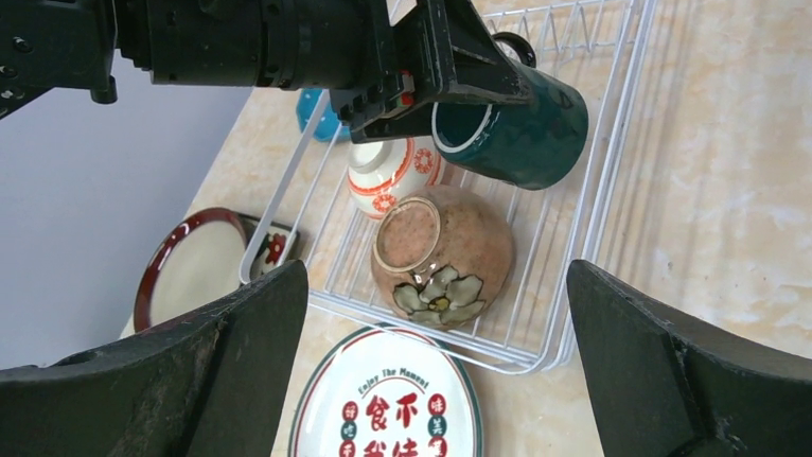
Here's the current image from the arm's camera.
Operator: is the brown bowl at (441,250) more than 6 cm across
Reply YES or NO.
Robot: YES
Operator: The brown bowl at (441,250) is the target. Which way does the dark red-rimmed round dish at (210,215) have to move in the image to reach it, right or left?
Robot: right
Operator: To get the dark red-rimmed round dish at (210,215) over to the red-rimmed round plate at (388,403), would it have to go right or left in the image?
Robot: right
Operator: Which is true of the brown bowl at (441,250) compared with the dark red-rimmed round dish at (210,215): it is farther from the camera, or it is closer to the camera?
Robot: closer
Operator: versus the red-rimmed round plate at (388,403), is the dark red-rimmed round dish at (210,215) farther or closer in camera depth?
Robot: farther
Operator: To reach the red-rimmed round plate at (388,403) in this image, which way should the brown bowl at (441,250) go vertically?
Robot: down
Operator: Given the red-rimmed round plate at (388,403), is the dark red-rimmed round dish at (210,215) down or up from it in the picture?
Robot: up
